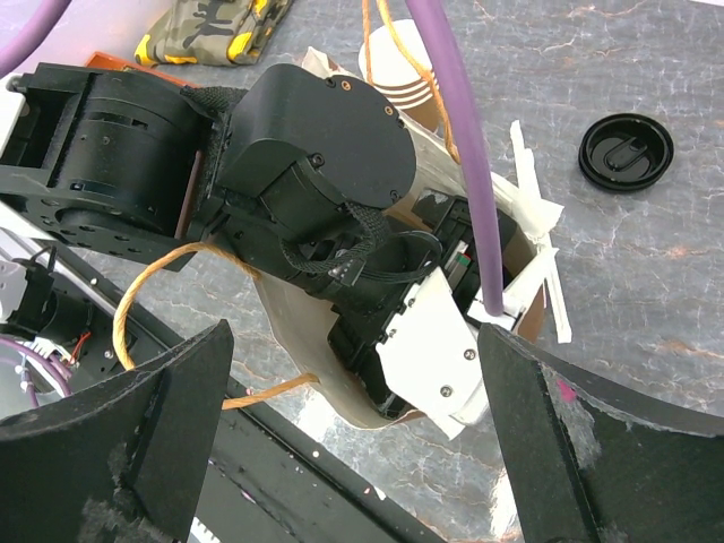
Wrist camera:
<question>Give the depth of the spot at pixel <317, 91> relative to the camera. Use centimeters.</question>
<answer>16.4</answer>
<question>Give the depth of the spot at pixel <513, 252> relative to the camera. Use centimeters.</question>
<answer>27.2</answer>
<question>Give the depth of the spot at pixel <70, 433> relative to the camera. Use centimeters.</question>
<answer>6.7</answer>
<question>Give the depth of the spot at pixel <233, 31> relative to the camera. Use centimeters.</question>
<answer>69.3</answer>
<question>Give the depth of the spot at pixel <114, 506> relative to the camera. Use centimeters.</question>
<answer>7.9</answer>
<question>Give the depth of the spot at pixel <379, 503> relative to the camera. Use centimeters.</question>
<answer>44.9</answer>
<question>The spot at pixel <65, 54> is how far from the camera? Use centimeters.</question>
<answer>72.7</answer>
